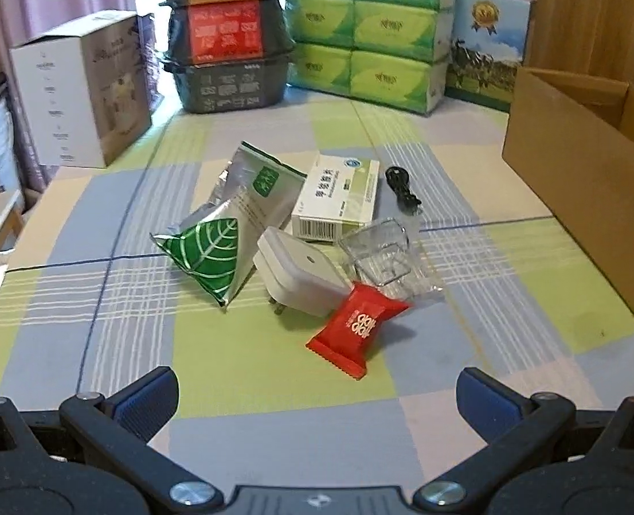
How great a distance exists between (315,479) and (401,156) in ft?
1.33

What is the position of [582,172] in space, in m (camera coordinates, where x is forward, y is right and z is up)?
(0.364, 0.266, 0.087)

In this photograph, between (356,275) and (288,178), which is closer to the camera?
(356,275)

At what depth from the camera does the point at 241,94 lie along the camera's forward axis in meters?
0.61

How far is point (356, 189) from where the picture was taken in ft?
1.36

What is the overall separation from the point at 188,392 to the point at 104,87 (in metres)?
0.40

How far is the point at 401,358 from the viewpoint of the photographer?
0.954 feet

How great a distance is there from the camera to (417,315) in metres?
0.32

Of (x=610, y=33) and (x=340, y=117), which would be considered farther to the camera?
(x=610, y=33)

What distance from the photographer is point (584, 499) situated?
0.05m

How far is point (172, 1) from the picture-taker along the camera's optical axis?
51.2cm

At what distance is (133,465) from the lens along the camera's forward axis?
0.07m

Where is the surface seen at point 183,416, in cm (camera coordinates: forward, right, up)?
(25.4, -8.6, -10.2)

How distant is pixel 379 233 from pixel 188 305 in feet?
0.56

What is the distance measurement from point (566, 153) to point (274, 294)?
1.094 ft

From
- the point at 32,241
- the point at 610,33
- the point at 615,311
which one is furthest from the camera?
the point at 610,33

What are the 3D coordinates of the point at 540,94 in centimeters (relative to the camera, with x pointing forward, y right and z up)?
(41.0, 25.1, 18.5)

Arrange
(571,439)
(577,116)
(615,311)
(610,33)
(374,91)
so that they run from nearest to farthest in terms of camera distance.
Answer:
(571,439) < (615,311) < (577,116) < (374,91) < (610,33)

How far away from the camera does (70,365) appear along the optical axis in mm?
279

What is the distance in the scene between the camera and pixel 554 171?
16.36 inches

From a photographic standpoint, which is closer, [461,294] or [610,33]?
[461,294]

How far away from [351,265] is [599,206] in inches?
9.86

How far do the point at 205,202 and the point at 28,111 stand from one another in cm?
30.8
